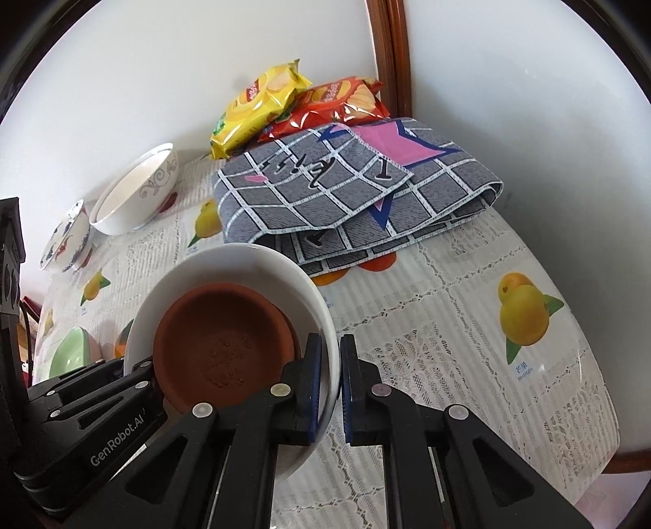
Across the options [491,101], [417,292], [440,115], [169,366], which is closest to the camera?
[169,366]

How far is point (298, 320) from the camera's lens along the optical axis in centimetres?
12.1

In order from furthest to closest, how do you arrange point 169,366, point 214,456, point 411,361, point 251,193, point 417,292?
point 251,193, point 417,292, point 411,361, point 169,366, point 214,456

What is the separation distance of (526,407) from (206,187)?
455mm

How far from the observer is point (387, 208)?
0.21 metres

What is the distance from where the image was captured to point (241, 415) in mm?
62

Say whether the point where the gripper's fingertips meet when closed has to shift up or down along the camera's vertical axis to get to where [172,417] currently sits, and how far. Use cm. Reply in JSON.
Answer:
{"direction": "down", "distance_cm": 3.9}

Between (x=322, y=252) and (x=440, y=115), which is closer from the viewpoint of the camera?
(x=322, y=252)

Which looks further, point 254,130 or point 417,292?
point 254,130

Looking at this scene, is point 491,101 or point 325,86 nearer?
point 491,101

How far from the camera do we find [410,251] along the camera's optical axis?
0.686 feet

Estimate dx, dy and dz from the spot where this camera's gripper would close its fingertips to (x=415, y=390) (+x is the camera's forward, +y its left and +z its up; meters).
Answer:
(0.022, -0.056, -0.041)

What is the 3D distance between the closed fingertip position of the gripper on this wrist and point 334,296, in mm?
74

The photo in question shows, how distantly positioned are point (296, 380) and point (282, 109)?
1.093 feet

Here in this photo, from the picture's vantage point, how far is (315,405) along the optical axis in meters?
0.07

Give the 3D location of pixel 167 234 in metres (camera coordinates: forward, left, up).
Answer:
(0.286, 0.223, 0.059)

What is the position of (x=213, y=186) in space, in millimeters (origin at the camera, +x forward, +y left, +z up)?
(243, 130, 100)

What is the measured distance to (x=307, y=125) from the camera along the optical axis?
0.31 m

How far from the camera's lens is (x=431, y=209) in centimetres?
19.7

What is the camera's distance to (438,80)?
0.32m

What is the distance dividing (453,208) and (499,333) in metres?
0.11

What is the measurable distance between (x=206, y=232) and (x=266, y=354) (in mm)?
215

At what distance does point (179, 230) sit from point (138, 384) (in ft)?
0.84

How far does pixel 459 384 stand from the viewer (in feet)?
0.48

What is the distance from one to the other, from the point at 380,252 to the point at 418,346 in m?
0.08

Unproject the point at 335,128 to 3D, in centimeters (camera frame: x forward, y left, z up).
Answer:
(25.0, -0.5, 17.0)

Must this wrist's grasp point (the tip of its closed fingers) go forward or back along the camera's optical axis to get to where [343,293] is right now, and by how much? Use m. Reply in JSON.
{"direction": "forward", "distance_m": 0.072}
